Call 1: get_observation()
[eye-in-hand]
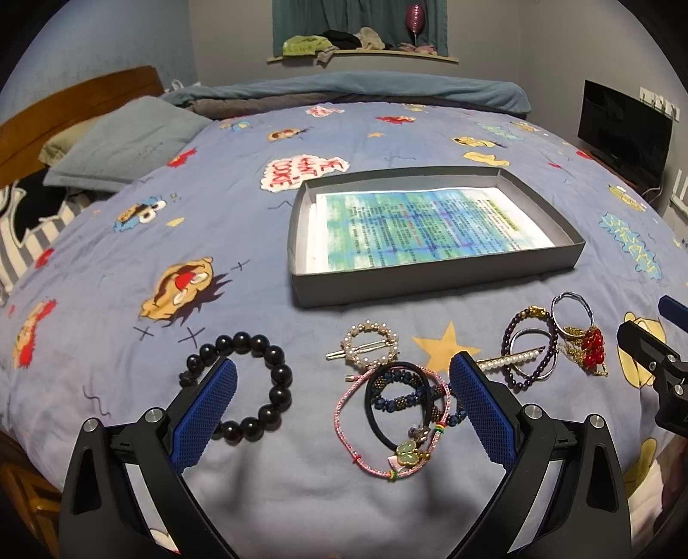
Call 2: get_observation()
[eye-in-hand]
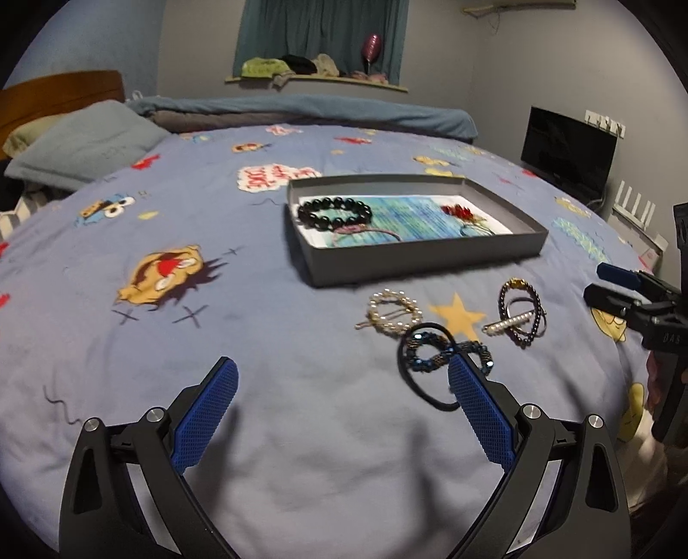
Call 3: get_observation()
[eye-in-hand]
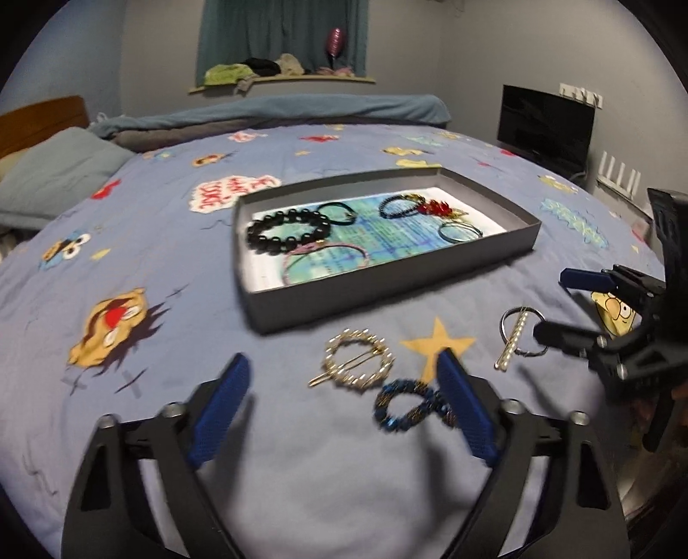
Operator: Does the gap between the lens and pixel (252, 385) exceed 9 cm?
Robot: Yes
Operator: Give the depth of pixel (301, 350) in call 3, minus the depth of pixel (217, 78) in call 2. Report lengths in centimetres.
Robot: -136 cm
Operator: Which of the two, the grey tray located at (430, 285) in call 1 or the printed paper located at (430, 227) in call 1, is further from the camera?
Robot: The printed paper
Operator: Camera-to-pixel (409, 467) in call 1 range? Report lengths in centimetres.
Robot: About 13 cm
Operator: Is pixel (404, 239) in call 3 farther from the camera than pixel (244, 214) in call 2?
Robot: No
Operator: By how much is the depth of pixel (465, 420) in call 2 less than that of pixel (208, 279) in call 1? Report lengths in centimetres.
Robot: 11 cm
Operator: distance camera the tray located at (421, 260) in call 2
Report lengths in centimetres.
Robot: About 22 cm
